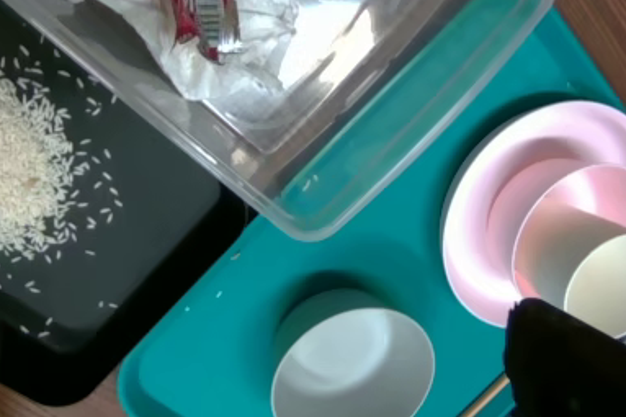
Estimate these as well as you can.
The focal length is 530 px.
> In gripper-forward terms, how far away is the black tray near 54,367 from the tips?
About 180 mm
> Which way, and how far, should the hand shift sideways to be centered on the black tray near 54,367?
Left by 136 mm
